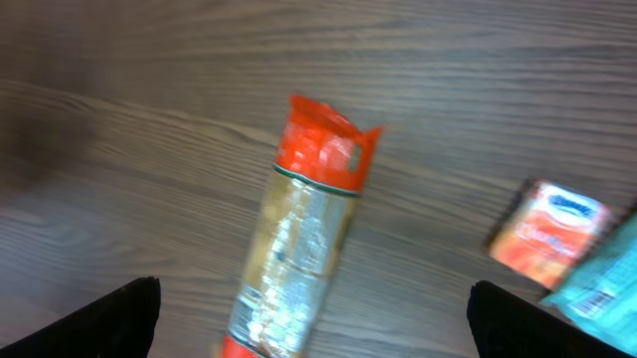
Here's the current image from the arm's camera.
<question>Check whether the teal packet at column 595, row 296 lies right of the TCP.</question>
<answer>Yes</answer>
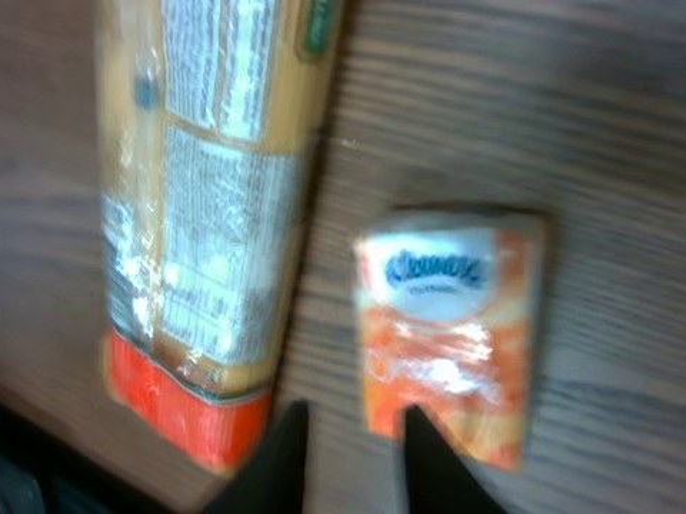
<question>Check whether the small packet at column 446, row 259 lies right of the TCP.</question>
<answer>Yes</answer>
